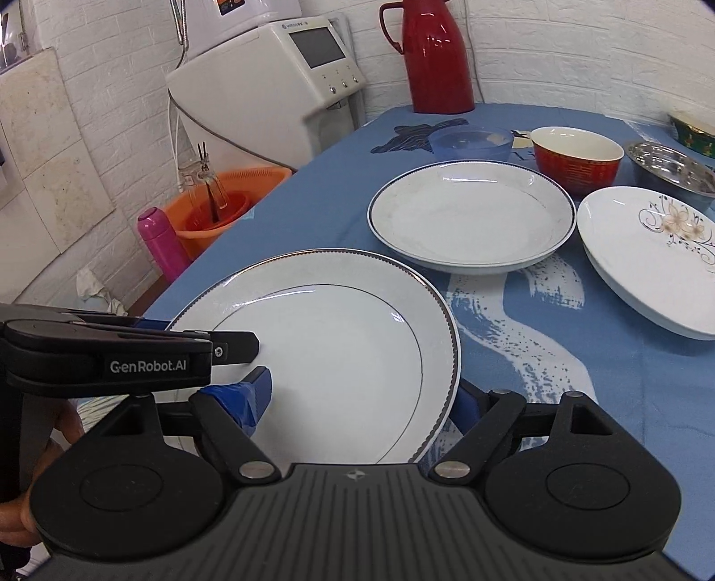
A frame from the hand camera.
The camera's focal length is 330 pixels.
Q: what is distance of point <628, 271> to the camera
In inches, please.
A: 7.8
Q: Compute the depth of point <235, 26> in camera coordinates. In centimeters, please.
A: 52.5
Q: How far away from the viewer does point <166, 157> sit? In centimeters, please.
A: 82.1
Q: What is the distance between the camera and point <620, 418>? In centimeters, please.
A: 13.1
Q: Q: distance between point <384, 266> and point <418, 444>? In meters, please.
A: 0.101
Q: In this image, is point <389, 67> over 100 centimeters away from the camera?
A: No
